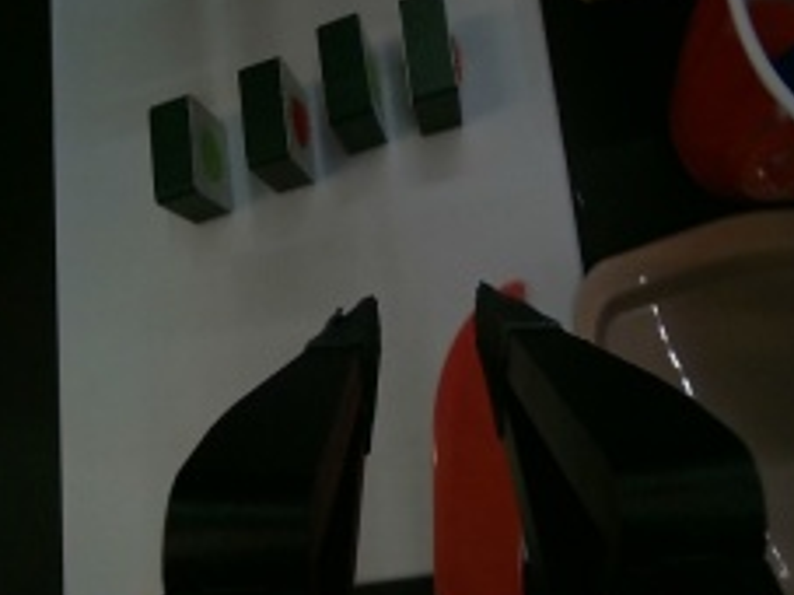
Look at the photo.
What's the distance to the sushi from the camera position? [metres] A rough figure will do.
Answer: 0.24 metres
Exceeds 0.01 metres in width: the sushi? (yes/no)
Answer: Yes
